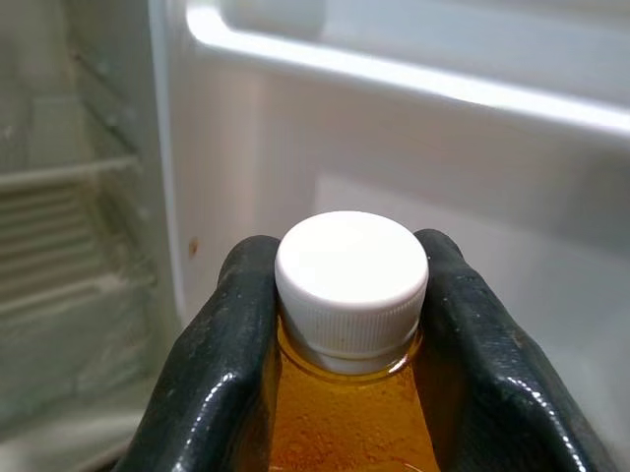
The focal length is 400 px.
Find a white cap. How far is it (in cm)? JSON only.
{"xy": [352, 267], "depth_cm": 7.0}
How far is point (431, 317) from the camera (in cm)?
7.1
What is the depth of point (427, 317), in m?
0.07
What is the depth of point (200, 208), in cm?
28.3
